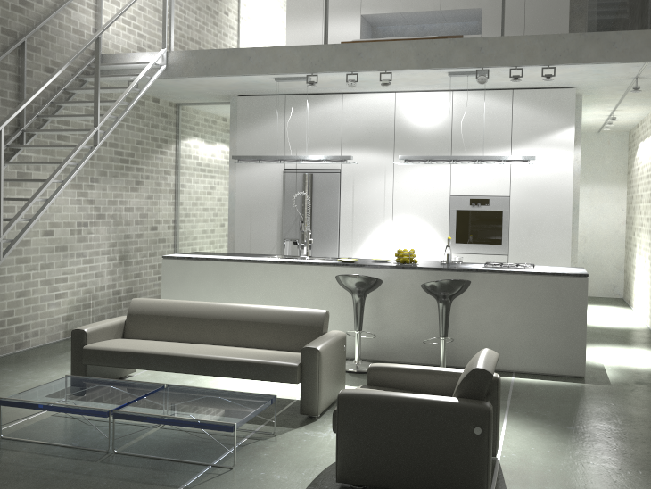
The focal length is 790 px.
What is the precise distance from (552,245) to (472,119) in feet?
5.81

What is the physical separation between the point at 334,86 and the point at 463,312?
329cm

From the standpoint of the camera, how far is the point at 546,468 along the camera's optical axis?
4889 millimetres

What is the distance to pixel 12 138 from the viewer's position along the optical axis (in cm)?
767

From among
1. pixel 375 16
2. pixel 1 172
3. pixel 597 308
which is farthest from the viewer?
pixel 597 308

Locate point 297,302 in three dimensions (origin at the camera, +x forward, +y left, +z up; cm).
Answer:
(825, 29, -61)

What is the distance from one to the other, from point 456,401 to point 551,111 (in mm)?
5920

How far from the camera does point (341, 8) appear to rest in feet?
39.7

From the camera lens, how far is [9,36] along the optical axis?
7655 mm

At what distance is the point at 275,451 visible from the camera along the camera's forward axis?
5049mm

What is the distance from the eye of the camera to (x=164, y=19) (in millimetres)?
8916

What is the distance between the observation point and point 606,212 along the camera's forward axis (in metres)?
14.6

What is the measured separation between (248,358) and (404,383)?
134cm

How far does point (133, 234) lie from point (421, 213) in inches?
146

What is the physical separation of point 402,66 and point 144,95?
3832mm

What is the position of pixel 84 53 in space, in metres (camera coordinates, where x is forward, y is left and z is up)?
(8.94, 2.78, 2.19)

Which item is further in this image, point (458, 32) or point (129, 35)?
point (458, 32)

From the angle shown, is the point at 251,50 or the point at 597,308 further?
the point at 597,308

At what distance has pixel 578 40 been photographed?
780 centimetres

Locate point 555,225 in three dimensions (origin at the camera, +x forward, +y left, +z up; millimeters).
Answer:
(9372, -2678, 227)

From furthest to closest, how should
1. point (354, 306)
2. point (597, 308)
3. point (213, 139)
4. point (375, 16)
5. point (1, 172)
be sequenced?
point (597, 308) > point (375, 16) > point (213, 139) > point (354, 306) > point (1, 172)

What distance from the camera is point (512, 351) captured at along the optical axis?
770 cm

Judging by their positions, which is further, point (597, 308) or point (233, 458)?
point (597, 308)
